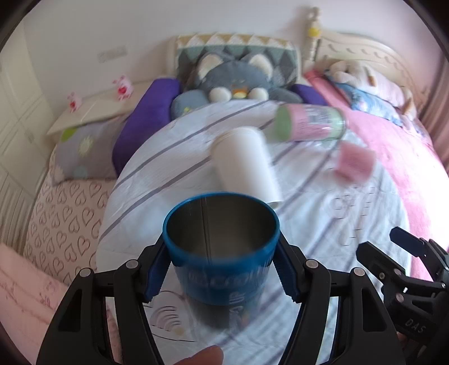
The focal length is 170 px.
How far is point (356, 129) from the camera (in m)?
0.580
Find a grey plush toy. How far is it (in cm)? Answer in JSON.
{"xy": [222, 77], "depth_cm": 69.7}
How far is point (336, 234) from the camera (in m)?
0.192
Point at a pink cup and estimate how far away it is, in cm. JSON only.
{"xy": [356, 160], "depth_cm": 20.8}
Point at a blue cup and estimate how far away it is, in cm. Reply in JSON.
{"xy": [220, 238], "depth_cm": 12.3}
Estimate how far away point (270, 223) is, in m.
0.104
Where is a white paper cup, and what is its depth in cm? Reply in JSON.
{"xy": [239, 152], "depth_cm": 18.8}
